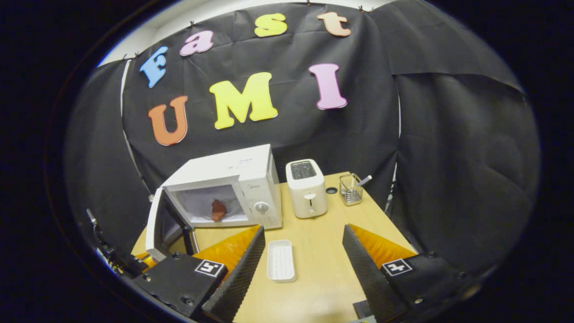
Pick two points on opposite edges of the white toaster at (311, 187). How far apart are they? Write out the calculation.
Real size ≈ 11.5 cm
Endpoints: (289, 191), (324, 185)
Size in pixels = √((324 − 289)² + (191 − 185)²) = 36 px
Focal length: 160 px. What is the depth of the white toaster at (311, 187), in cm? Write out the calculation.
Depth = focal length × real size / size in pixels = 160 × 11.5 / 36 = 51.1 cm
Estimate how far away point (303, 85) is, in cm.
75.3
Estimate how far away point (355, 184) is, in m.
0.633
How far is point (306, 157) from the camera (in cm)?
89.8
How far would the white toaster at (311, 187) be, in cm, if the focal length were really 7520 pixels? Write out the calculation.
Depth = focal length × real size / size in pixels = 7520 × 11.5 / 36 = 2402.2 cm
